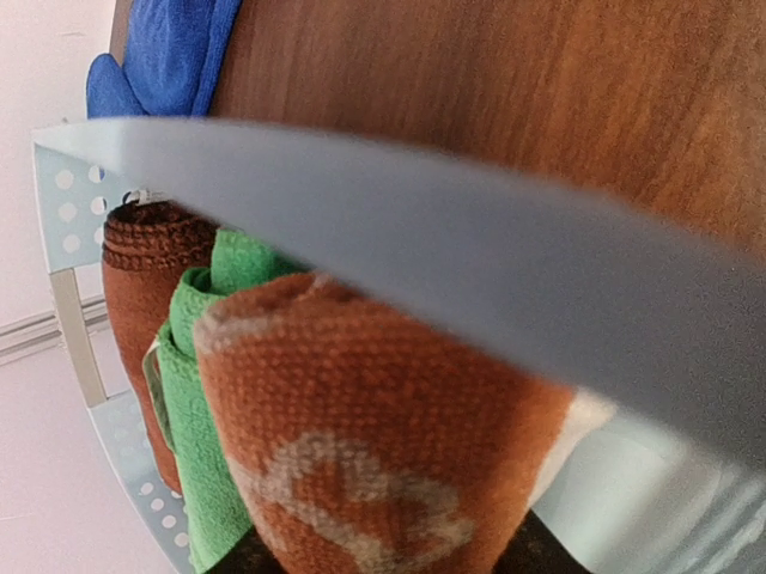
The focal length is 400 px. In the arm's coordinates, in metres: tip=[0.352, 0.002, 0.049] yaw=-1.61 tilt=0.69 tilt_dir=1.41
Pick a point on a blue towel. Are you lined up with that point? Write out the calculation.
Blue towel: pixel (168, 54)
Where the gripper would land if it went straight down: (472, 436)
Gap right in the image ≈ -0.149 m
Gap up in the image ≈ 0.140 m
Image right, in the arm's axes = (cos(yaw), sin(yaw)) = (cos(-1.61), sin(-1.61)) = (-0.039, -0.999)
Image up, in the arm's axes = (-sin(yaw), cos(yaw)) = (0.999, -0.039)
Move = gap right * image right + gap up * image up = -0.149 * (-0.039, -0.999) + 0.140 * (0.999, -0.039) = (0.146, 0.143) m
Target = tip + move = (0.352, 0.002) + (0.146, 0.143) = (0.498, 0.145) m
Length of the move = sqrt(0.146^2 + 0.143^2) = 0.204 m
Lined up (within 0.02 m)? 0.204 >= 0.02, so no
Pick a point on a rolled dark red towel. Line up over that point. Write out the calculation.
Rolled dark red towel: pixel (141, 257)
Where the gripper would land if it went straight down: (472, 436)
Gap right in the image ≈ -0.102 m
Gap up in the image ≈ 0.053 m
Image right, in the arm's axes = (cos(yaw), sin(yaw)) = (cos(-1.61), sin(-1.61)) = (-0.039, -0.999)
Image up, in the arm's axes = (-sin(yaw), cos(yaw)) = (0.999, -0.039)
Move = gap right * image right + gap up * image up = -0.102 * (-0.039, -0.999) + 0.053 * (0.999, -0.039) = (0.057, 0.100) m
Target = tip + move = (0.352, 0.002) + (0.057, 0.100) = (0.409, 0.102) m
Length of the move = sqrt(0.057^2 + 0.100^2) = 0.115 m
Lined up already (within 0.02 m)? 0.115 >= 0.02, so no
